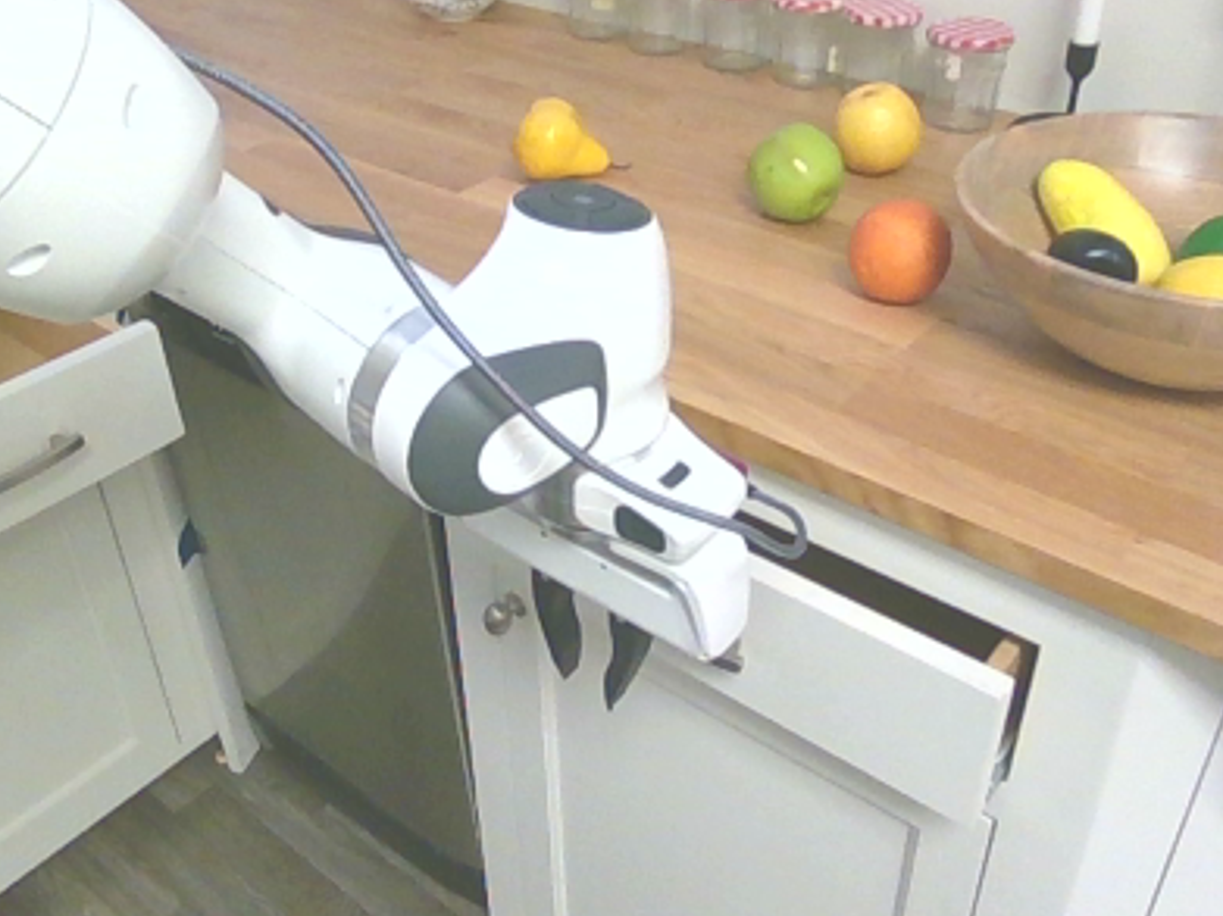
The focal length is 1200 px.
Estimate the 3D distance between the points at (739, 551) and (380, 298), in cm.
23.4
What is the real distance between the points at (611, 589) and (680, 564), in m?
0.08
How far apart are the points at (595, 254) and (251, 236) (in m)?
0.15
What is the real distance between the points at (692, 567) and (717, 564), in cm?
1.6
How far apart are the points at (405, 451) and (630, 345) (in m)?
0.12
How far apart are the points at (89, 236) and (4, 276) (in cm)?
2.8
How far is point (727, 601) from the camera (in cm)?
64.3
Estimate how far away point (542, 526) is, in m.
0.71
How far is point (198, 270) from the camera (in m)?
0.52
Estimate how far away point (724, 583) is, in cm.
63.7
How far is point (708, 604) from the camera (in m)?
0.63
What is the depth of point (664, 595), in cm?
66.2
